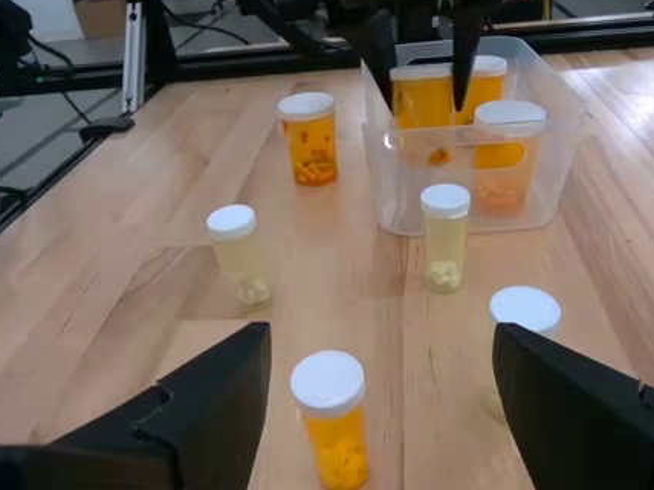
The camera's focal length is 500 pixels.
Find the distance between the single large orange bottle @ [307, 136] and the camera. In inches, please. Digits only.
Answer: 15.3
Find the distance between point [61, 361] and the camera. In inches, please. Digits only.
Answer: 10.4
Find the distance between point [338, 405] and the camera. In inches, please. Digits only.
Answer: 6.2
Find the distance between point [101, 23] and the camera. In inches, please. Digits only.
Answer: 148.0
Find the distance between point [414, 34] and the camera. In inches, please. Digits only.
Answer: 25.6
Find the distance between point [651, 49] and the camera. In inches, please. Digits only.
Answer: 24.5
